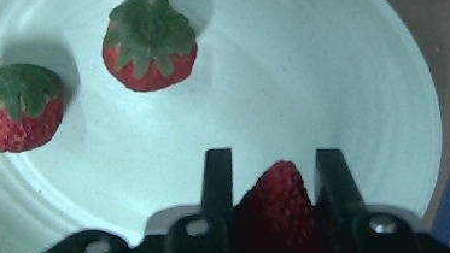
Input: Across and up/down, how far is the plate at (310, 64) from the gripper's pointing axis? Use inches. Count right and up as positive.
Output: 0.6, 0.8
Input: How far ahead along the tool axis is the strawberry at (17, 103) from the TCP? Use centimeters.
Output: 3.7
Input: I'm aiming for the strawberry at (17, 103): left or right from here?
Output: left
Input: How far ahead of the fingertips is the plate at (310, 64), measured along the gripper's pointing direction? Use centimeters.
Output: 5.1
